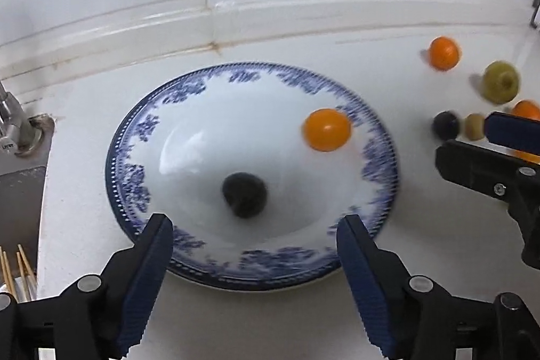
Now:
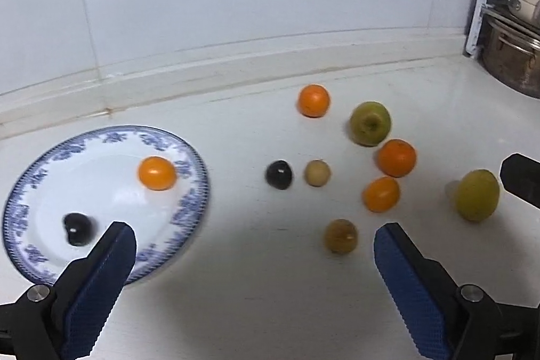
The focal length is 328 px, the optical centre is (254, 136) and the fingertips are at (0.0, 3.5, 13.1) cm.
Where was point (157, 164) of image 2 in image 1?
[331, 117]
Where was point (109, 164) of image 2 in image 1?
[247, 108]
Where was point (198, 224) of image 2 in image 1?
[397, 179]
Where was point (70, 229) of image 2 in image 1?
[240, 195]
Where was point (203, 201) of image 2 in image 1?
[391, 153]
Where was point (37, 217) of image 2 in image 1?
[161, 181]
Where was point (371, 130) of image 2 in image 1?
[506, 89]
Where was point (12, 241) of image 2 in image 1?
[134, 218]
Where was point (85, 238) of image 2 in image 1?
[263, 207]
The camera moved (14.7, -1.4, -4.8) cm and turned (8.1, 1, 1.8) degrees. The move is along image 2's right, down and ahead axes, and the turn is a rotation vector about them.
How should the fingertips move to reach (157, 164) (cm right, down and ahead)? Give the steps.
In image 1: (331, 117)
Lens distortion: small
Without the rotation = (331, 117) rotated by (-8.1, -1, -1.8) degrees = (325, 161)
Shift in x = 325 − 157 = 168 px
Pixels from centre = 325 − 254 = 71 px
Depth = (focal length × move right − pixels from centre × move ahead) / shift = (328 × 14.7 − 71 × (-4.8)) / 168 = (4821.6 − (-340.8)) / 168 = 5162.4 / 168 = 30.7 cm
Right of the camera ≈ -9.4 cm
Down from the camera ≈ 2.7 cm
From the fingertips = (right, down, depth) − fingertips = (-9.4, 2.7, 30.7) − (0.0, 3.5, 13.1) = (-9.4, -0.8, 17.6) cm
Is that point where the fingertips would close? no
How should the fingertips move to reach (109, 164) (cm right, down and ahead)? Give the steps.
In image 1: (247, 108)
Lens distortion: too large to triangulate
Depth by eye ≈ 33.2 cm
Right of the camera ≈ -15.9 cm
Down from the camera ≈ 3.0 cm
From the fingertips = (right, down, depth) − fingertips = (-15.9, 3.0, 33.2) − (0.0, 3.5, 13.1) = (-15.9, -0.5, 20.1) cm
Is that point where the fingertips would close? no
